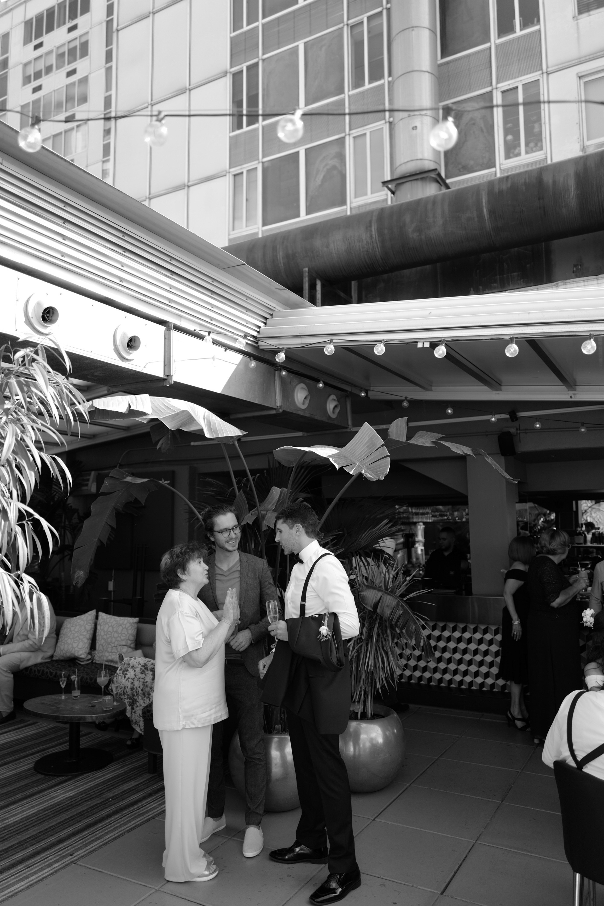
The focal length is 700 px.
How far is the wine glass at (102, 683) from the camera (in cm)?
525.2
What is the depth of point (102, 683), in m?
5.21
